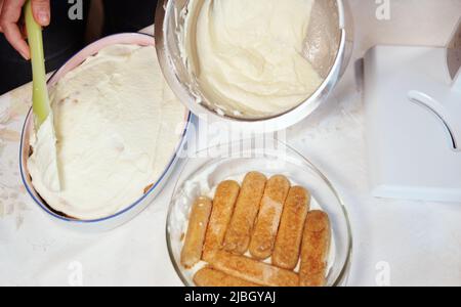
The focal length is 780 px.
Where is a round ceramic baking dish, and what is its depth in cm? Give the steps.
Position in the image: (130, 207)
Edges: (89, 229), (108, 37)
Apparent span = √((108 - 89)² + (229 - 37)²) = 193 px
Physical span ≈ 23.7 cm
Distance from the camera = focal length × physical span / apparent span = 780 × 23.7 / 193 = 95.8 cm
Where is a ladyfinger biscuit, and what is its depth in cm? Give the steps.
Position in the image: (253, 270)
Edges: (212, 260), (298, 282)
Apparent span = √((298 - 212)² + (282 - 260)²) = 89 px
Physical span ≈ 10.4 cm
Distance from the camera = focal length × physical span / apparent span = 780 × 10.4 / 89 = 91.1 cm
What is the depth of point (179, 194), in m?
0.95
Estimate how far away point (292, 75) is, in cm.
91.5
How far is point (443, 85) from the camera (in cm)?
97.8
